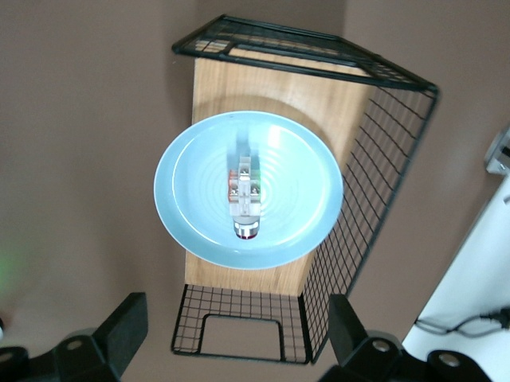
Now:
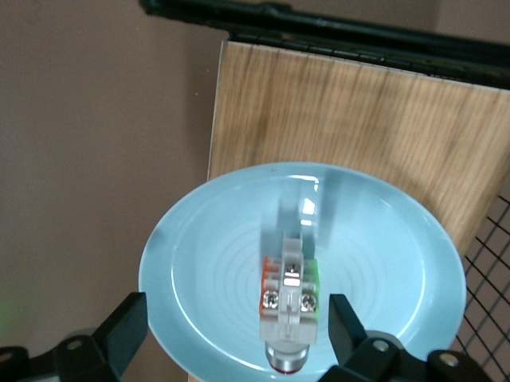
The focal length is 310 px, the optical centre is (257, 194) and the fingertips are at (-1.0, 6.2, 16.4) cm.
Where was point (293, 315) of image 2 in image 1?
[247, 198]
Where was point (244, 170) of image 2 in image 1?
[214, 117]
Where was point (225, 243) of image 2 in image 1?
[205, 164]
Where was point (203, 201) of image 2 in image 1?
[190, 138]
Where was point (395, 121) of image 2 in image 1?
[298, 86]
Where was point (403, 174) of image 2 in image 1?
[306, 117]
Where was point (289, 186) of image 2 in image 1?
[242, 126]
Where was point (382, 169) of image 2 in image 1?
[294, 115]
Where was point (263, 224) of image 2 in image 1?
[227, 151]
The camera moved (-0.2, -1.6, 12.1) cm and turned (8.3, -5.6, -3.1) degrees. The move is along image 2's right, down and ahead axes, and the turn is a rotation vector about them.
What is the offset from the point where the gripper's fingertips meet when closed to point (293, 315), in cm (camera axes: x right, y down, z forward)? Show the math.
Same point in image 1: (247, 198)
Lens distortion: small
Corrected for the turn = (247, 198) rotated by (-8.3, 5.6, 3.1) degrees = (276, 244)
Disparity in y = 244 - 315 = -71 px
Pixels from centre = 244 - 194 = 50 px
Depth = (focal length * move down - pixels from centre * move ahead) / disparity = (310 * (-1.6) - 50 * 12.1) / (-71) = (-496 - 605) / (-71) = -1101 / (-71) = 15.5 cm
Right of the camera = (x - centre x) * depth / focal length = (293 - 257) * 15.5 / 310 = 1.8 cm
Down from the camera = (y - centre y) * depth / focal length = (315 - 194) * 15.5 / 310 = 6.0 cm
Offset = (right, down, depth) - fingertips = (1.8, 6.0, 15.5) - (-1.0, 6.2, 16.4) = (2.8, -0.2, -0.9) cm
Is that point where the fingertips would close? maybe
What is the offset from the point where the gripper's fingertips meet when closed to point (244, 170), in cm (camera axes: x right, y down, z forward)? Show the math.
Same point in image 1: (214, 117)
Lens distortion: small
Corrected for the turn = (214, 117) rotated by (-8.3, 5.6, 3.1) degrees = (248, 162)
Disparity in y = 162 - 170 = -8 px, too small to triangulate
Depth by eye ≈ 14.7 cm
Right of the camera = (x - centre x) * depth / focal length = (244 - 257) * 14.7 / 310 = -0.6 cm
Down from the camera = (y - centre y) * depth / focal length = (170 - 194) * 14.7 / 310 = -1.1 cm
Offset = (right, down, depth) - fingertips = (-0.6, -1.1, 14.7) - (-1.0, 6.2, 16.4) = (0.4, -7.3, -1.7) cm
Is that point where the fingertips would close? no
